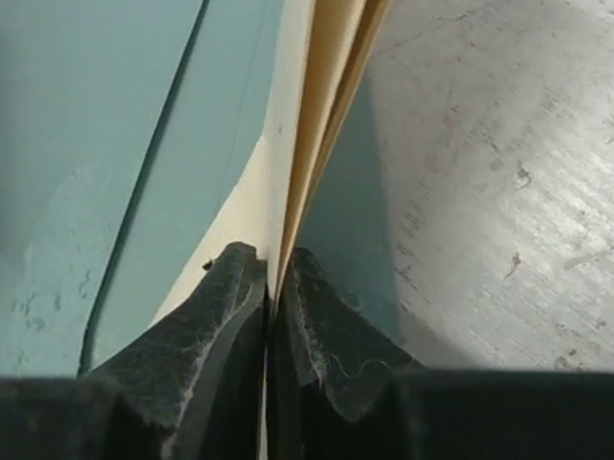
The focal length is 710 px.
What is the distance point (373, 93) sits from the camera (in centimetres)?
15.4

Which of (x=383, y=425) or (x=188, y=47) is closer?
(x=383, y=425)

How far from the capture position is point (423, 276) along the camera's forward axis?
0.473 ft

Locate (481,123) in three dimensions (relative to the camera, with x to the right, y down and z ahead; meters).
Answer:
(0.035, -0.022, 0.142)

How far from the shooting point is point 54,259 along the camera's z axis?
0.636 ft

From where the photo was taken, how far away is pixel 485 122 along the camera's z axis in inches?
5.59

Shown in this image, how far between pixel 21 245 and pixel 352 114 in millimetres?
107

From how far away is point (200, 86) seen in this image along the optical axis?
177 millimetres

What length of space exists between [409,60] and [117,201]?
0.279 feet

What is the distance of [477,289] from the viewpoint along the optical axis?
13.9cm

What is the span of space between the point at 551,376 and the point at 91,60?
0.613ft

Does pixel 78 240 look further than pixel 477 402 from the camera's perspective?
Yes

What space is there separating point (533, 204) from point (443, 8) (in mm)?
47

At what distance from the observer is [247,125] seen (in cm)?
16.9

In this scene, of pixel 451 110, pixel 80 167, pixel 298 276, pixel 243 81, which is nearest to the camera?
pixel 298 276

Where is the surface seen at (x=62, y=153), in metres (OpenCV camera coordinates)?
(-0.070, -0.022, 0.198)

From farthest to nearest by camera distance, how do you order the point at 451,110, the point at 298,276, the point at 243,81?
the point at 243,81
the point at 451,110
the point at 298,276

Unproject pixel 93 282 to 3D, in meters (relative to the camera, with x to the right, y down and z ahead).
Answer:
(-0.057, 0.014, 0.186)

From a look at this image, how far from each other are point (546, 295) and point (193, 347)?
0.073 m

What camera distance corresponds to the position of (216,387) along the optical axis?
3.09 inches

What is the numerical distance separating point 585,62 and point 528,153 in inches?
0.80

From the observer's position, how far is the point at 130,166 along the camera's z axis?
0.607ft
